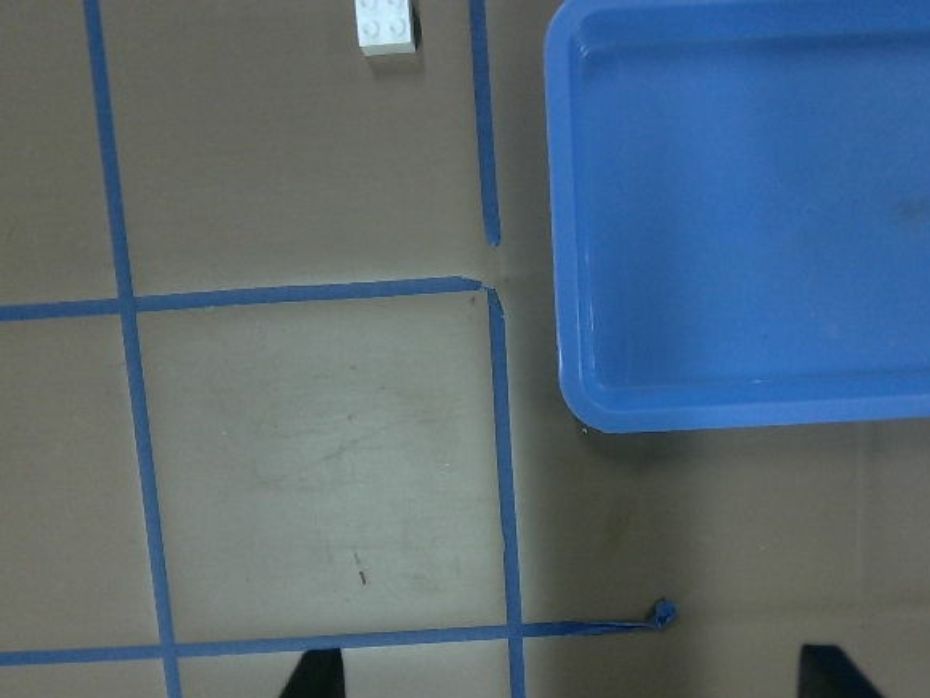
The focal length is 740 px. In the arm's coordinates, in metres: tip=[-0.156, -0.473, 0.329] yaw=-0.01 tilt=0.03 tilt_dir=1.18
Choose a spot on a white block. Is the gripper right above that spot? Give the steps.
White block: pixel (387, 24)
Where the gripper would land: (534, 432)
Offset right in the image ≈ -0.085 m
Offset up in the image ≈ 0.253 m
Image right, in the arm's axes = (cos(yaw), sin(yaw)) = (cos(-0.01), sin(-0.01)) = (1.000, -0.010)
Image up, in the arm's axes = (-sin(yaw), cos(yaw)) = (0.010, 1.000)
Move = offset right * image right + offset up * image up = -0.085 * (1.000, -0.010) + 0.253 * (0.010, 1.000) = (-0.082, 0.254) m
New position = tip + move = (-0.156, -0.473) + (-0.082, 0.254) = (-0.238, -0.219) m
Distance to move = sqrt((-0.082)^2 + 0.254^2) = 0.267 m
Lined up (within 0.02 m)? 0.267 >= 0.02, so no
